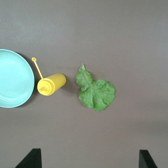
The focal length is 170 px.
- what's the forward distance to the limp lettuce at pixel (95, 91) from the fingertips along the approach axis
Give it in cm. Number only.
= 41.3
